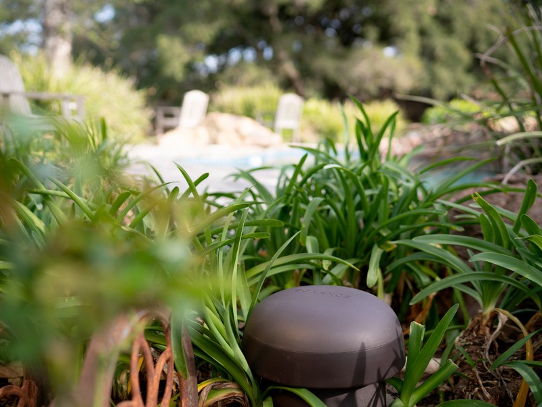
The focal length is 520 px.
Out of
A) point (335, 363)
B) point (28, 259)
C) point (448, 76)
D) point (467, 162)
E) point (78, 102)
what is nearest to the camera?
point (28, 259)

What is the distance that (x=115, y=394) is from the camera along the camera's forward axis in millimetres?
1248

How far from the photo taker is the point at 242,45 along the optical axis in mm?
19405

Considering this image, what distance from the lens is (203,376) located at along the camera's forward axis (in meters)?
1.49

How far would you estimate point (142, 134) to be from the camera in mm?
9786

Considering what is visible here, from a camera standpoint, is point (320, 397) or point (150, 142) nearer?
point (320, 397)

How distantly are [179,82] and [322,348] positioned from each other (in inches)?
734

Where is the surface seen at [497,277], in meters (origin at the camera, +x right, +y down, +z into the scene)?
(0.64, 0.21, 1.47)

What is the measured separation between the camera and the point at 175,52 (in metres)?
16.7

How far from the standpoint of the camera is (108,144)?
7.33ft

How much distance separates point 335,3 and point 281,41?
8.44ft

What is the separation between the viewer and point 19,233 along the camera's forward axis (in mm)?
1185

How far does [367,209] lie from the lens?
1895 millimetres

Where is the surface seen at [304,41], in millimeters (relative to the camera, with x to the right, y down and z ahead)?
(1150, -5568, 17876)

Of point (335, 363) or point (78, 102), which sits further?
point (78, 102)

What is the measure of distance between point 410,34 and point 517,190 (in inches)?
665

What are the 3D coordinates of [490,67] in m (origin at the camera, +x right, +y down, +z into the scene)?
(7.78, -4.81, 18.45)

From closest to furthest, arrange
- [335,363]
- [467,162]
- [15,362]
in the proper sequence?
[335,363] → [15,362] → [467,162]

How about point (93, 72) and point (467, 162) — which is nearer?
point (467, 162)

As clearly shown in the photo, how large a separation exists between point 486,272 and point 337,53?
17464mm

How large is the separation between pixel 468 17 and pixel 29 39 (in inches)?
610

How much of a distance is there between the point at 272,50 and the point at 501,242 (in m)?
17.6

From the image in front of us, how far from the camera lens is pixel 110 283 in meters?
0.36
